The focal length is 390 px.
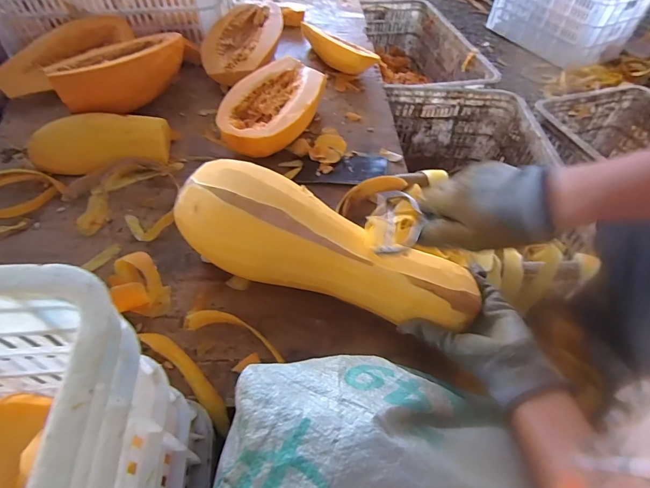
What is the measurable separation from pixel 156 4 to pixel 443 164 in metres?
0.772

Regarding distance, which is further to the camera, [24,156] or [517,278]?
[24,156]

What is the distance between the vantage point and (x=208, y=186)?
0.459 metres

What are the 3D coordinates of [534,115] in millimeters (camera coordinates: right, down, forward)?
(477, -291, 877)

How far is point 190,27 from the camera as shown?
33.81 inches

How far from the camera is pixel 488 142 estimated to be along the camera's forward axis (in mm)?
1000

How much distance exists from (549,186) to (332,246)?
0.228 metres

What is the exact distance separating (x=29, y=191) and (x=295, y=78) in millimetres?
496

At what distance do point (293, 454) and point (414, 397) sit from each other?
11.2cm

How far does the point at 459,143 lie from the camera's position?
3.322 ft

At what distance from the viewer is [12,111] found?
2.454ft

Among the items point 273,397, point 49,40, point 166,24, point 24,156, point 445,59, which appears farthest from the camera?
point 445,59

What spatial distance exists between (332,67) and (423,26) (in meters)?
0.663

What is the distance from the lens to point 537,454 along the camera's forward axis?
1.044 feet

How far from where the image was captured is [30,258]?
0.544 m

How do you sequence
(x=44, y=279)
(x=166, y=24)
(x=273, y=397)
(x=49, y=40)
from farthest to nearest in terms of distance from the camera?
(x=166, y=24) → (x=49, y=40) → (x=273, y=397) → (x=44, y=279)

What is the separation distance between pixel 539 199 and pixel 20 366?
430 millimetres

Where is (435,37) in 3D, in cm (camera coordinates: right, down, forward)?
(34.9, -64.9, 121.5)

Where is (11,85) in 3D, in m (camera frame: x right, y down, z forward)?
(-0.610, -0.308, 0.750)

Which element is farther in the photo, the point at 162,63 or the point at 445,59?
the point at 445,59

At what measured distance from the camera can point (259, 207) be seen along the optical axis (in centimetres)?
45.1

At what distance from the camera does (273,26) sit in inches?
32.45

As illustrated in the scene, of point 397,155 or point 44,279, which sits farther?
point 397,155
